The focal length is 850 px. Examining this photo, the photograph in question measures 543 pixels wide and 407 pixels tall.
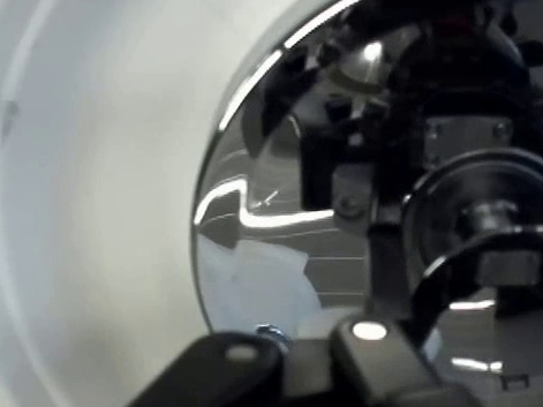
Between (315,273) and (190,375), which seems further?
(315,273)

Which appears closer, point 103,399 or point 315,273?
point 315,273

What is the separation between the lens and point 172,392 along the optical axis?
0.11 meters

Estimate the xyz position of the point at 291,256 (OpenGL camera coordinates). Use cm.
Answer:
(0.4, -1.1, -18.3)

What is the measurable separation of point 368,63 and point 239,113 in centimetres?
2.8

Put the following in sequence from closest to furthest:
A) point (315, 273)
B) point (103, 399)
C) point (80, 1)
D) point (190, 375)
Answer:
1. point (190, 375)
2. point (80, 1)
3. point (315, 273)
4. point (103, 399)

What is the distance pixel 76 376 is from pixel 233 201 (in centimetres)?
6.3

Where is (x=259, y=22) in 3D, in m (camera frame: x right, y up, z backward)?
(-0.002, 0.036, -0.169)

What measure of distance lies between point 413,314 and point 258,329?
0.189ft

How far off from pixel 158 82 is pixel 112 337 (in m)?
0.07

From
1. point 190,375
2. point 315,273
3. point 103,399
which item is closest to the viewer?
point 190,375

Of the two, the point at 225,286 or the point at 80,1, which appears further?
the point at 225,286

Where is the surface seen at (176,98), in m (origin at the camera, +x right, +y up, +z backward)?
(-0.019, 0.022, -0.177)

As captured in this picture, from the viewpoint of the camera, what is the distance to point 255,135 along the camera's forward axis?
17.2 centimetres

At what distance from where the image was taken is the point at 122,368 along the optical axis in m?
0.21

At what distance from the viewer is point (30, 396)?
20.5 centimetres

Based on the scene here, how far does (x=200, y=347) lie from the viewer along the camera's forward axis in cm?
12.2

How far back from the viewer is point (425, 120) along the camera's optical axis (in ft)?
0.54

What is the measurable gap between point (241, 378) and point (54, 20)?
0.08 m

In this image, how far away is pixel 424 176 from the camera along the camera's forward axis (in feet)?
0.55

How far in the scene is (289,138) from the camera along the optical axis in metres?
0.17

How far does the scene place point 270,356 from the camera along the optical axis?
118 millimetres
